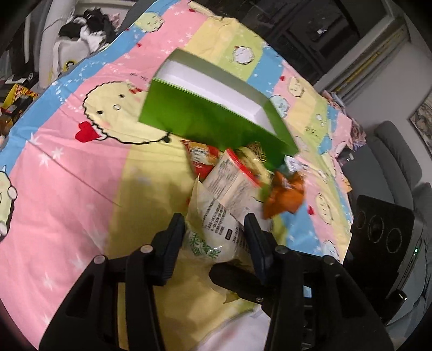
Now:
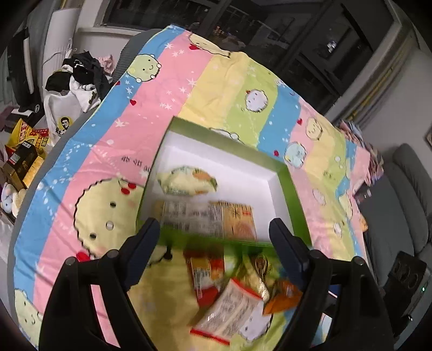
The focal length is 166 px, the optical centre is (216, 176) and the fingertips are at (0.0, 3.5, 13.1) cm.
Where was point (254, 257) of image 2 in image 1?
[247, 143]
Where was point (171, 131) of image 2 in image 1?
[173, 61]
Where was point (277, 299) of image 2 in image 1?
[275, 195]
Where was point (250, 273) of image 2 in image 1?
[246, 153]
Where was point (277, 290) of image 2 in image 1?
[274, 183]
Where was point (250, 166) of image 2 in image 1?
[238, 98]
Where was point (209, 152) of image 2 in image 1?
[204, 81]
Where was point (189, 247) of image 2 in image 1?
[188, 134]
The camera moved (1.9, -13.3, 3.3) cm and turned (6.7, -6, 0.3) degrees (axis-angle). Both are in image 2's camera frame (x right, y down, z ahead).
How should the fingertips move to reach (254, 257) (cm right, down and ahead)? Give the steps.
Match in image 1: (247, 143)
Lens distortion: too large to triangulate
Depth ≈ 20.8 cm
Right of the camera ≈ 5.3 cm
Down from the camera ≈ 11.3 cm
From the fingertips = (right, down, depth) - fingertips = (5.3, 11.3, 20.8) - (0.0, 3.5, 13.1) = (5.3, 7.8, 7.7) cm
Would closing now pinch that exact spot? no
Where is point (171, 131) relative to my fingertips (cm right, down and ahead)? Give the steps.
Match in image 1: (173, 61)
Lens distortion: too large to triangulate
Depth ≈ 29.2 cm
Right of the camera ≈ -8.3 cm
Down from the camera ≈ -8.3 cm
From the fingertips = (right, down, depth) - fingertips = (-8.3, -8.3, 29.2) - (0.0, 3.5, 13.1) = (-8.3, -11.8, 16.1) cm
Would closing now pinch that exact spot? no
